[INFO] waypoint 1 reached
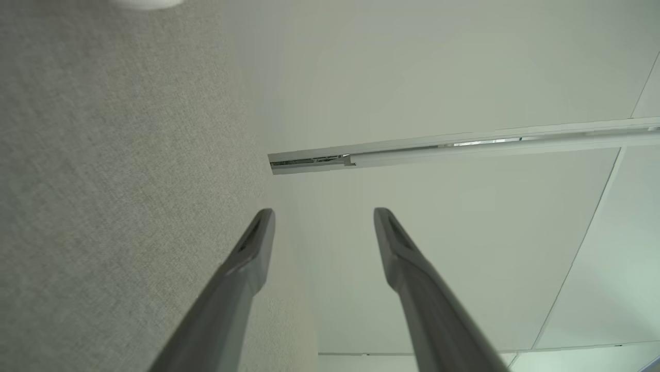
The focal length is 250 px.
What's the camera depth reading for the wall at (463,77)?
61.1 cm.
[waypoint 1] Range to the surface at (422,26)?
55.4 cm.
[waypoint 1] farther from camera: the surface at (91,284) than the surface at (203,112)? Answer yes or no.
No.
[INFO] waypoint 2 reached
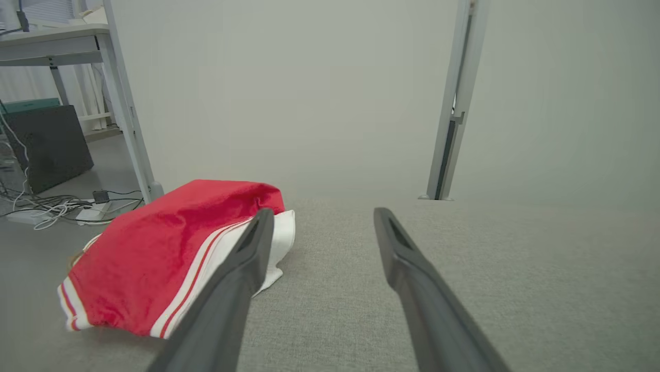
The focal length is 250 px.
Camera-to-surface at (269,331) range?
22.4 cm.
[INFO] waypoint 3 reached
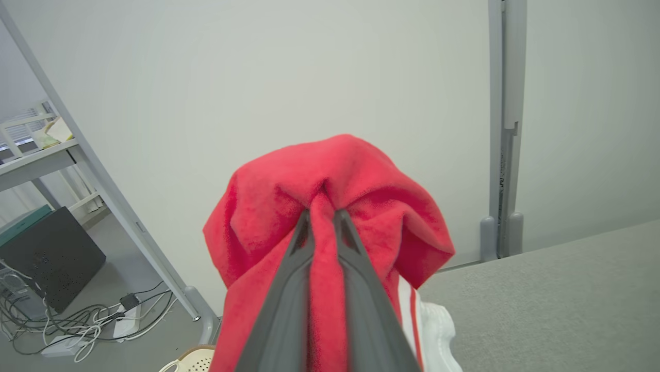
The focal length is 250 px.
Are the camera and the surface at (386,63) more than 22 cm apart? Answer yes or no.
Yes.
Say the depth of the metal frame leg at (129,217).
66.1 cm.
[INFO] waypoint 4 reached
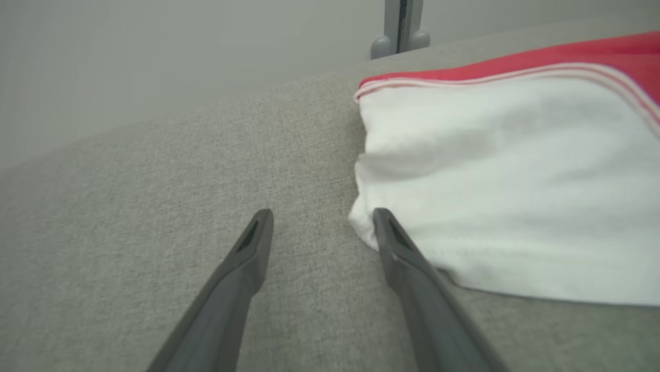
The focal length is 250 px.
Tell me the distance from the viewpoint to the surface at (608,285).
7.7 cm.
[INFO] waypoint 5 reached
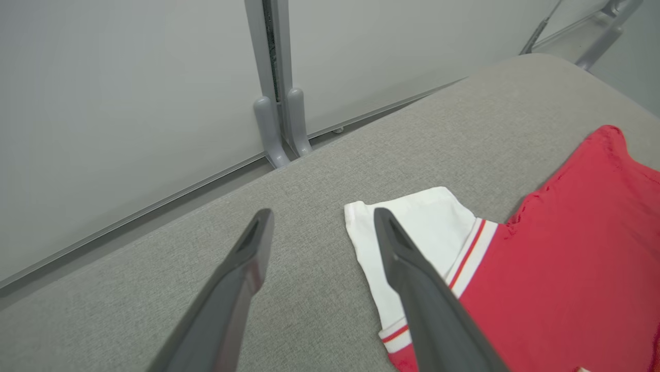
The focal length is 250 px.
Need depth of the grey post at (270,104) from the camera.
53.4 cm.
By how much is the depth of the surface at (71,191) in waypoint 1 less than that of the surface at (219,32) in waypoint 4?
30.1 cm.
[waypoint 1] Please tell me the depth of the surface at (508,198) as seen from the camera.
77.0 cm.
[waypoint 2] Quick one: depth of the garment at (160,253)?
23.9 cm.
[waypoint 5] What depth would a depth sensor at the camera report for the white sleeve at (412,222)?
24.9 cm.
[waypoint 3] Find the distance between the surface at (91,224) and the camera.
205.9 cm.
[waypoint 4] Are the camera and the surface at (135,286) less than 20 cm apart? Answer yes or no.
Yes.
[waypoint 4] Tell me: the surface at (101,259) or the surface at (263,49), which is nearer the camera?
The surface at (101,259).
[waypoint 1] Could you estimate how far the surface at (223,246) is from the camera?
22.9 cm.
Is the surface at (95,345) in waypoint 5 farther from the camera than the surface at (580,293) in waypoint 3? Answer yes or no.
No.
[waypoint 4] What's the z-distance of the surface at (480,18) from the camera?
46.4 cm.
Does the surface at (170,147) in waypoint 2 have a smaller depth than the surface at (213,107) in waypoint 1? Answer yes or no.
No.
